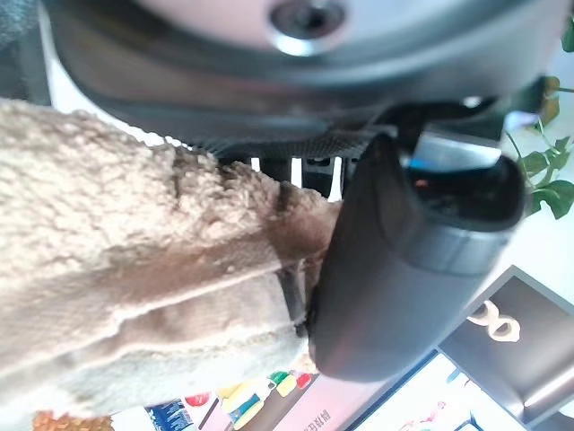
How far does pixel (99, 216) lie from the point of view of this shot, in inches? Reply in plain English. Seen from the camera, pixel (99, 216) lies at a depth of 3.3 in.
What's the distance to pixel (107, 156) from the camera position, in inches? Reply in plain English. Pixel (107, 156) is at a depth of 3.2 in.
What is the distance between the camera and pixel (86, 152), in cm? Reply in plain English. From the lens, pixel (86, 152) is about 7.9 cm away.
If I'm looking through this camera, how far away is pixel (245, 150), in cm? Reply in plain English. The distance from the camera to pixel (245, 150) is 8.6 cm.
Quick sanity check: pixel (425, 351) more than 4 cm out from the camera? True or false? true
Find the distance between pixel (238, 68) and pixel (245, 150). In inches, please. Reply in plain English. Measured in 3D, the distance from pixel (238, 68) to pixel (245, 150) is 1.4 in.
